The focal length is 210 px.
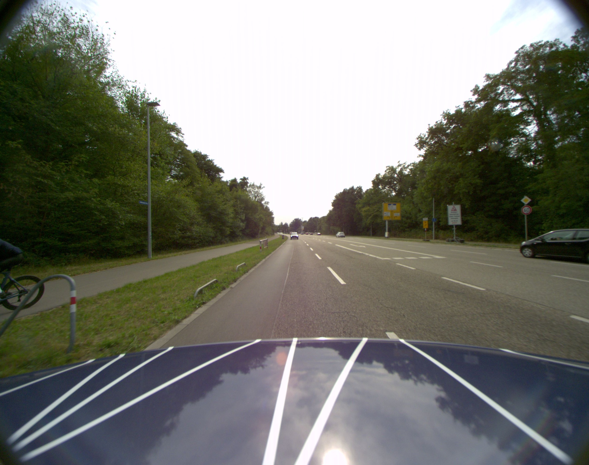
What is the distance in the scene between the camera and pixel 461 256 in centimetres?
1231

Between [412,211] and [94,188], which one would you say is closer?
[94,188]

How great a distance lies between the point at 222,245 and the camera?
81.1ft

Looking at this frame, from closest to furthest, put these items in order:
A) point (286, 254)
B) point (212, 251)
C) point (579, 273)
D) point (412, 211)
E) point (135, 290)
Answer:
point (135, 290) → point (579, 273) → point (286, 254) → point (212, 251) → point (412, 211)

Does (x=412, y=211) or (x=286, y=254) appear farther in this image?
(x=412, y=211)

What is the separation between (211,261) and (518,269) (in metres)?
14.2

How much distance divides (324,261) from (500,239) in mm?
22850

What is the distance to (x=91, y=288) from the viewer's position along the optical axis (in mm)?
6296

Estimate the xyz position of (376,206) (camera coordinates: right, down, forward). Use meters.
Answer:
(20.17, -7.07, 51.59)

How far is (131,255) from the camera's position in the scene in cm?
1194

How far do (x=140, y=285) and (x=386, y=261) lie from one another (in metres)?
10.7

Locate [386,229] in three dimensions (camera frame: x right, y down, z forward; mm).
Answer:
(22313, -1318, 50622)

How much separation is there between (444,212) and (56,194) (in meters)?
38.2

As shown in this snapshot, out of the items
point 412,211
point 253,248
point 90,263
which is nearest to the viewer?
point 90,263

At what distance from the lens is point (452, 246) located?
19402 mm

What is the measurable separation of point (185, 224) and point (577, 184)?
102 feet

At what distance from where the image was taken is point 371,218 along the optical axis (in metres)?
51.8

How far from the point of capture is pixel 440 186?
29.2 metres

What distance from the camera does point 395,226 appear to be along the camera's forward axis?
44.0 metres

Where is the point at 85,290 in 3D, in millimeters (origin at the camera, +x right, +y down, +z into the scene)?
(-6185, 1634, 6096)

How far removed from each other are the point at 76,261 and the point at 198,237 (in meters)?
9.66

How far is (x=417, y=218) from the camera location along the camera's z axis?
1529 inches

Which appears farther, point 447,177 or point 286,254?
point 447,177
